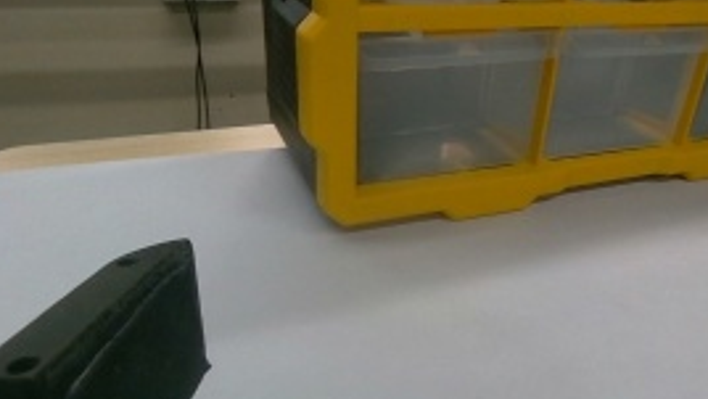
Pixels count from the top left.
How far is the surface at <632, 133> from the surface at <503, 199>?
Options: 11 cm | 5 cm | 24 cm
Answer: 11 cm
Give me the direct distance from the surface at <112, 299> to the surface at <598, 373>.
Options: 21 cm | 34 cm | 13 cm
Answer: 21 cm
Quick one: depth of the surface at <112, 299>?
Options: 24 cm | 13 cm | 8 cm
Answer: 8 cm
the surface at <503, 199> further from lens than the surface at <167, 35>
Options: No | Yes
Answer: No
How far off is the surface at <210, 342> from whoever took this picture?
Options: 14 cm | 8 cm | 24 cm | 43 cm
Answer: 24 cm
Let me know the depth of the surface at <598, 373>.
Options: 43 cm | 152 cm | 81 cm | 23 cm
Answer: 23 cm
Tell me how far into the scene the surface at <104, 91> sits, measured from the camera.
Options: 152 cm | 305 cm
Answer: 152 cm
